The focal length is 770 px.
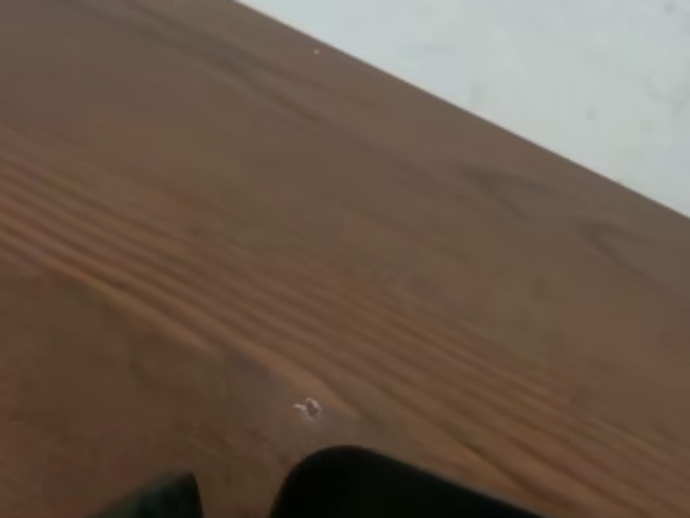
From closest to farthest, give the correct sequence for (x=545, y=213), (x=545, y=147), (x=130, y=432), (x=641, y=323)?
(x=130, y=432) < (x=641, y=323) < (x=545, y=213) < (x=545, y=147)

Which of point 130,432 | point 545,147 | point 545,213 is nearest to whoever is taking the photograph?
point 130,432

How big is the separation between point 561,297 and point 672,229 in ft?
0.579

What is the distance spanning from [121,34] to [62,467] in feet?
1.056

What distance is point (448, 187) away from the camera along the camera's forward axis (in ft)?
1.618

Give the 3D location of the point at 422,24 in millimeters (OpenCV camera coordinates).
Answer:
(59, -176, 571)

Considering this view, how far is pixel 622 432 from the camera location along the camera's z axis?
358mm

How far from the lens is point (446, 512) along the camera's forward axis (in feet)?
0.822

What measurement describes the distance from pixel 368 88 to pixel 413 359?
0.889 feet

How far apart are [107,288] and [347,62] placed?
314 millimetres

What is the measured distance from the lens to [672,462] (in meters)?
0.351

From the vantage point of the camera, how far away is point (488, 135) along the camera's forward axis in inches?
22.55

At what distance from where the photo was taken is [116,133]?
427mm

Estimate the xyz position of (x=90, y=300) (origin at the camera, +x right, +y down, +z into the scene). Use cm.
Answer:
(-9.8, 1.6, 33.1)

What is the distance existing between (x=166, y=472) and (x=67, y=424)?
3.7cm

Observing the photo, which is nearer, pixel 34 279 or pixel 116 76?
pixel 34 279

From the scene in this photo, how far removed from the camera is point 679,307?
465mm

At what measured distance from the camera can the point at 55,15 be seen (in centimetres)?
50.3

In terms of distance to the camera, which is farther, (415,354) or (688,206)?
(688,206)

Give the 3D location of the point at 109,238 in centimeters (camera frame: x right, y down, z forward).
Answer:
(-10.0, -0.9, 36.2)

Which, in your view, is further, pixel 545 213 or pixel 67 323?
pixel 545 213

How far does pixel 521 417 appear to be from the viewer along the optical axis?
346 millimetres

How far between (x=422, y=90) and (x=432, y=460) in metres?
0.354
